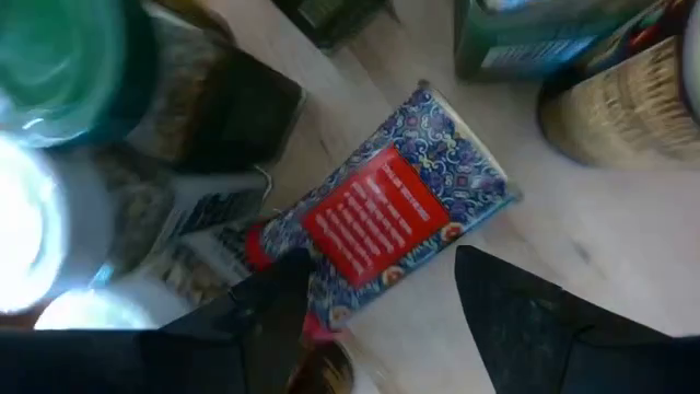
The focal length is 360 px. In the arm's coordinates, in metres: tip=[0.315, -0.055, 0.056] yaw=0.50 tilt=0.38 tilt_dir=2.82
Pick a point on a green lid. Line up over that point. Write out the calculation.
Green lid: pixel (66, 55)
Spot straight below the gripper: (385, 261)
Gap right in the picture ≈ -0.064 m
Gap up in the picture ≈ 0.054 m
Picture right, in the arm's axes = (cos(yaw), sin(yaw)) = (cos(0.50), sin(0.50)) = (0.878, 0.479)
Picture up, in the arm's axes = (-sin(yaw), cos(yaw)) = (-0.479, 0.878)
Move = gap right · picture right + gap up · picture up = -0.064 · (0.878, 0.479) + 0.054 · (-0.479, 0.878) = (-0.082, 0.017) m
Goal = tip + move = (0.315, -0.055) + (-0.082, 0.017) = (0.233, -0.038) m
Length of the move = √((-0.082)² + 0.017²) = 0.084 m
Lined up before the move (within 0.02 m)? 0.084 ≥ 0.02, so no
